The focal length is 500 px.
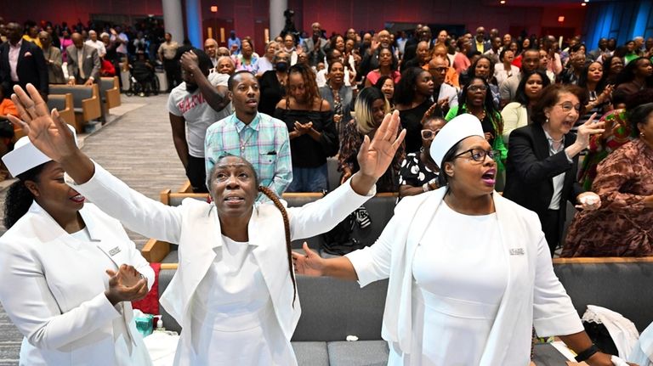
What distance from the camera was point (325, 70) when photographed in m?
6.83

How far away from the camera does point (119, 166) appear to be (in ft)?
21.3

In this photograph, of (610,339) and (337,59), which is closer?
(610,339)

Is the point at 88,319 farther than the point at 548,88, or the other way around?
the point at 548,88

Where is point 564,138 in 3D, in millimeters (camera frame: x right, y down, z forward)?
(1314, -244, 2777)

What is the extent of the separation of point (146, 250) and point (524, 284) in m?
2.48

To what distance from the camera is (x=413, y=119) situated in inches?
158

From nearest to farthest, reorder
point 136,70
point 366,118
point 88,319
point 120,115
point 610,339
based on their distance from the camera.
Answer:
point 88,319
point 610,339
point 366,118
point 120,115
point 136,70

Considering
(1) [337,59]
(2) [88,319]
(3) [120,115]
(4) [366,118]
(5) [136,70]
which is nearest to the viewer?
(2) [88,319]

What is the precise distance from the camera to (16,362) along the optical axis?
291 cm

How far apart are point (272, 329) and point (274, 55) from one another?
497cm

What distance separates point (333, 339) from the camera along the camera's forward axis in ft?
9.73

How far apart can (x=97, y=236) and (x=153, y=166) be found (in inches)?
197

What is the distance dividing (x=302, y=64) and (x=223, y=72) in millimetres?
1205

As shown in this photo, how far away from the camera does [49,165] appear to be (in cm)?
170

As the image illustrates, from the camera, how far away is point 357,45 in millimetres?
10320

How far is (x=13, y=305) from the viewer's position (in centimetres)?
159

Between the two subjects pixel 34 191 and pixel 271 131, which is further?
pixel 271 131

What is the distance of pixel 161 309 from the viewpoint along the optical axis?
2.88 meters

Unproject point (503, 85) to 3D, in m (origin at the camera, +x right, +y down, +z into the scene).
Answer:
(1.99, -1.10, 5.64)

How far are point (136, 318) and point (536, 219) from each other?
6.98 feet

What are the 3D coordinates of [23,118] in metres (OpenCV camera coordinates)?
(-0.90, -0.19, 1.49)

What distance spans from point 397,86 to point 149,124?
228 inches
